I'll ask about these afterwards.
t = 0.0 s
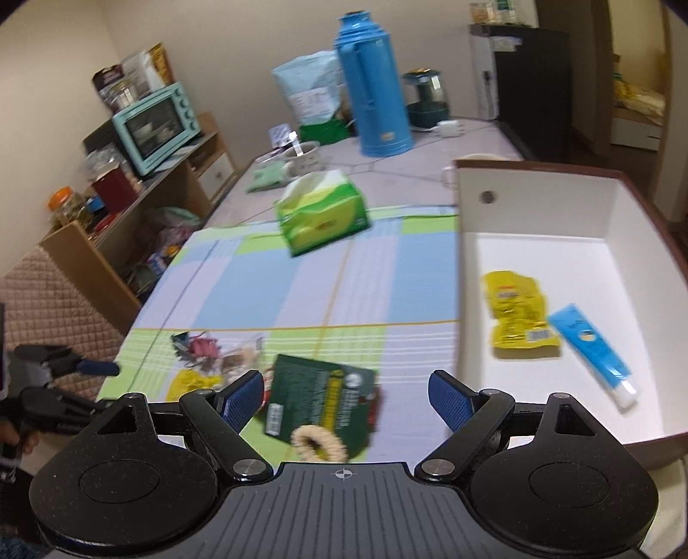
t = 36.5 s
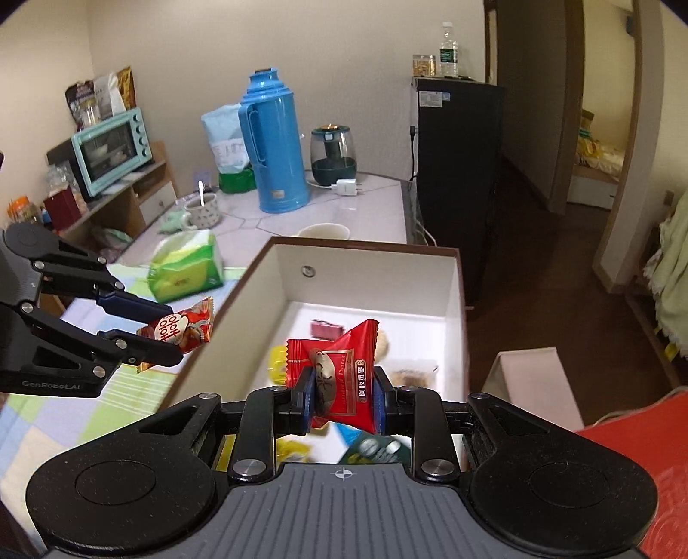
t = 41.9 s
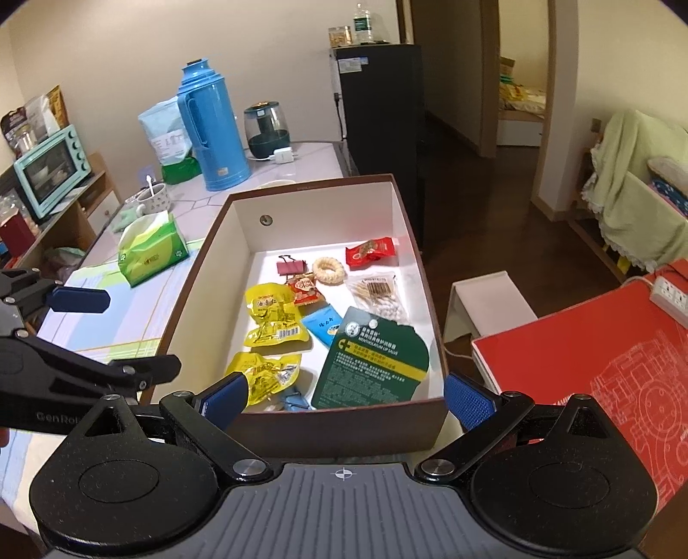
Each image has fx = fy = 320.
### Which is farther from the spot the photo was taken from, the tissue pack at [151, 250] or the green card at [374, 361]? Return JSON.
{"answer": "tissue pack"}

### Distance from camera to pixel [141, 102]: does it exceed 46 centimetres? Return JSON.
{"answer": true}

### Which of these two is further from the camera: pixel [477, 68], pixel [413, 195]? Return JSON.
{"answer": "pixel [477, 68]"}

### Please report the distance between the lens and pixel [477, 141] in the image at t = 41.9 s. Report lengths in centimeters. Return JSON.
{"answer_cm": 241.9}

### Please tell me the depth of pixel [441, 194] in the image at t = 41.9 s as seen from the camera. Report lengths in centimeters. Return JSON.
{"answer_cm": 202.2}

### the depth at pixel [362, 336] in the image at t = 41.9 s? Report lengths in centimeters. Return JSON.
{"answer_cm": 29.6}

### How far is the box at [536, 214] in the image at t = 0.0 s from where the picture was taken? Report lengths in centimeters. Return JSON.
{"answer_cm": 37.2}

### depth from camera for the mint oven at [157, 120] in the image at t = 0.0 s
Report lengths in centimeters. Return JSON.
{"answer_cm": 104.9}

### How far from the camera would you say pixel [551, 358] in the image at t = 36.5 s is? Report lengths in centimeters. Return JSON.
{"answer_cm": 83.8}

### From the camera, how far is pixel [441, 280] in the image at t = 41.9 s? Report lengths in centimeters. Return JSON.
{"answer_cm": 147.1}

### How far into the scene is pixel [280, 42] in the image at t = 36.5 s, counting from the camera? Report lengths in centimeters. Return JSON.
{"answer_cm": 96.9}

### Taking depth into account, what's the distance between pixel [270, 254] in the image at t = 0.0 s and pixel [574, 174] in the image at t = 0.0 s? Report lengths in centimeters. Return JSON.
{"answer_cm": 46.8}

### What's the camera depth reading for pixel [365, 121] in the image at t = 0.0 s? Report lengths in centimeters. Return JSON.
{"answer_cm": 63.7}

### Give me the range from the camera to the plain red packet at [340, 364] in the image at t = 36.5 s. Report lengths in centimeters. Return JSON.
{"answer_cm": 13.4}

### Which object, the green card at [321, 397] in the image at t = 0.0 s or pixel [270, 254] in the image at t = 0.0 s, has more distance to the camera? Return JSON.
{"answer": "pixel [270, 254] in the image at t = 0.0 s"}

